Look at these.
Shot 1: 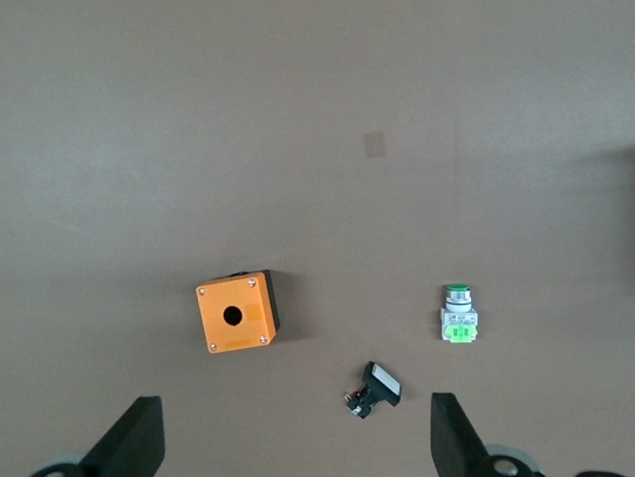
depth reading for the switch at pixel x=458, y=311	51 centimeters.
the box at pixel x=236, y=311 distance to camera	52 centimeters.
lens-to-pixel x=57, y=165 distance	58 centimeters.
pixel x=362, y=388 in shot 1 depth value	56 centimeters.
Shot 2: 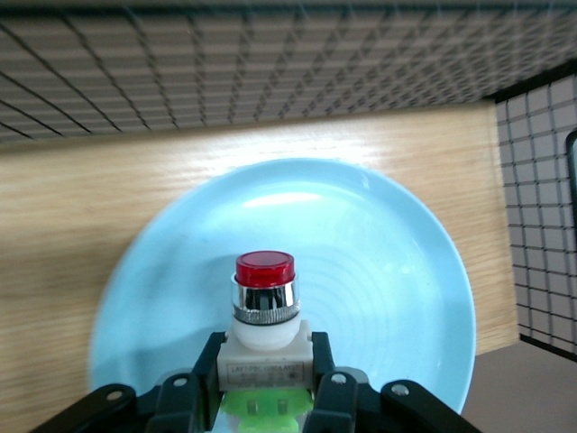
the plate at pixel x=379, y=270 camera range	22 centimeters.
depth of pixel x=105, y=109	16 centimeters.
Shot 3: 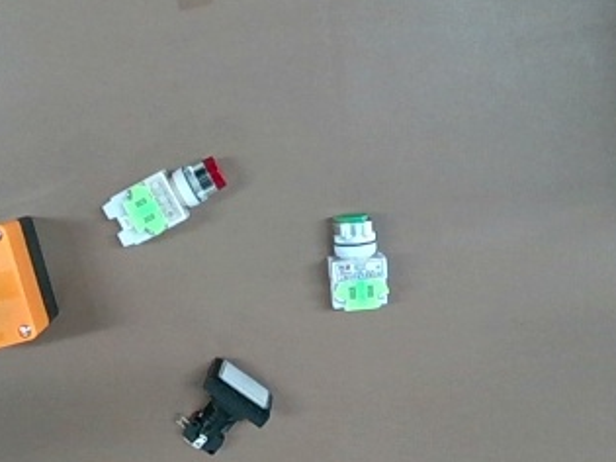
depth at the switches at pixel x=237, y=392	52 centimeters.
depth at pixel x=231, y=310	54 centimeters.
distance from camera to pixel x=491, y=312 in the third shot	56 centimeters.
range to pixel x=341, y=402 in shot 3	56 centimeters.
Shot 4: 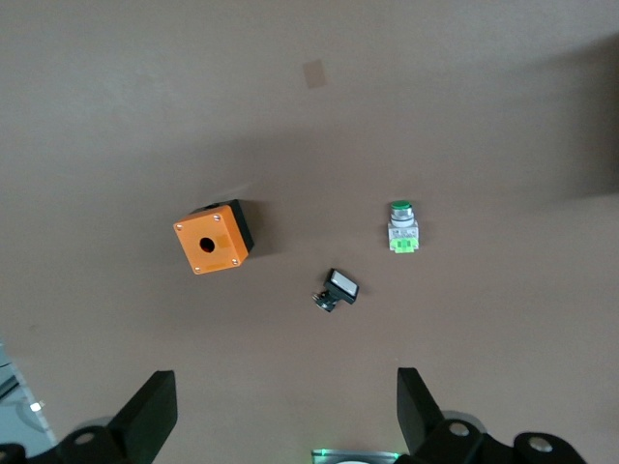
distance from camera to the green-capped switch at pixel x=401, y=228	48 centimeters.
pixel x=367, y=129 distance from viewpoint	47 centimeters.
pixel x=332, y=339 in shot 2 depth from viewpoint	22 centimeters.
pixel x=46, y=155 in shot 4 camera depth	55 centimeters.
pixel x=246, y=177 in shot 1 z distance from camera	55 centimeters.
